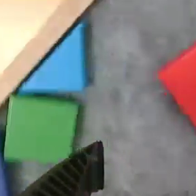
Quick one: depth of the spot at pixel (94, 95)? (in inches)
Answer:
6.7 inches.
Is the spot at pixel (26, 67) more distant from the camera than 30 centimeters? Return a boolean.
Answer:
False
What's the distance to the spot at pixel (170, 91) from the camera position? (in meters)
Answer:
0.163 meters.
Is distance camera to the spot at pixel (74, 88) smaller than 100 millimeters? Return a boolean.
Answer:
False
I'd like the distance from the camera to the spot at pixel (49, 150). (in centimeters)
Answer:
16.9 centimeters.
